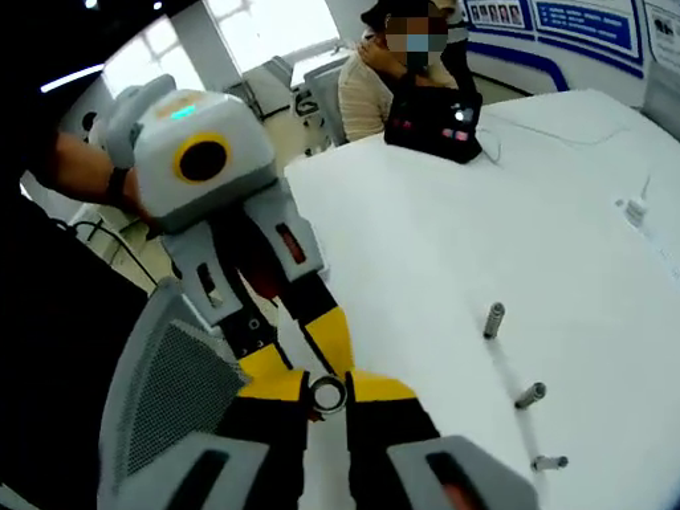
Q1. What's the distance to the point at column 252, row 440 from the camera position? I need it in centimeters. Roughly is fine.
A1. 6 centimeters

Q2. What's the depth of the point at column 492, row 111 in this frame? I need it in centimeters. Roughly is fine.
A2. 58 centimeters

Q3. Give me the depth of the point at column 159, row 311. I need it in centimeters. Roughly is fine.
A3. 25 centimeters

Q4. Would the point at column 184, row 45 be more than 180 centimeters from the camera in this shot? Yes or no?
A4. yes

